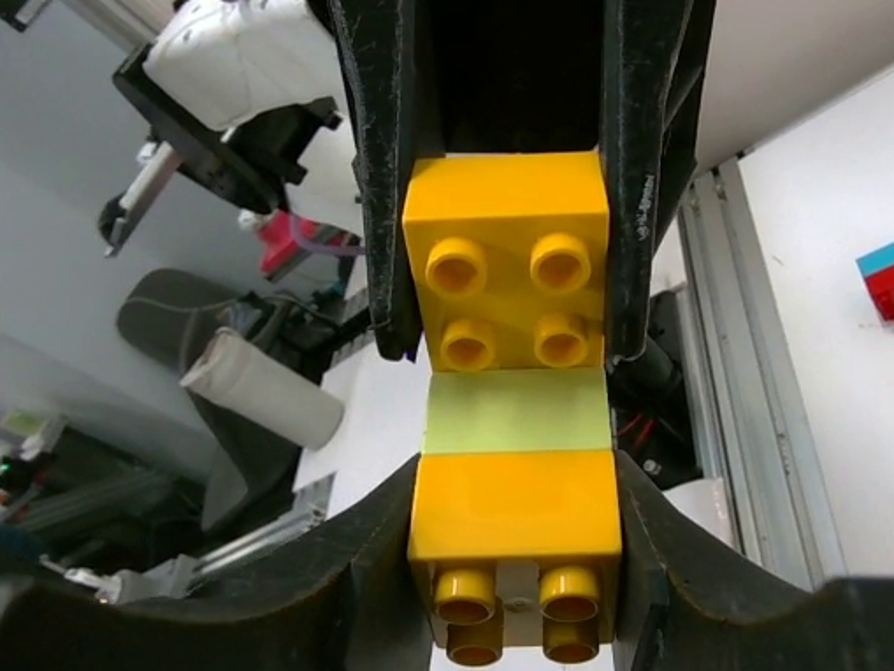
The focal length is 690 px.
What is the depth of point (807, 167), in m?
0.62
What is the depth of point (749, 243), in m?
0.62
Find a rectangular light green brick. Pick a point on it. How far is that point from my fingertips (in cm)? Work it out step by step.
Where the fingertips would meet: at (525, 463), depth ~ 14.9 cm
Rectangular light green brick: at (540, 410), depth ~ 11.8 cm
Forward = object depth - fingertip depth = 11.8 - 14.9 = -3.1 cm
Right of the fingertips ~ 0.4 cm
Down from the fingertips ~ -1.3 cm
Total distance = sqrt(forward**2 + right**2 + down**2) = sqrt((-3.1)**2 + 0.4**2 + (-1.3)**2) = 3.4 cm
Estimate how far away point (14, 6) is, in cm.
74.9
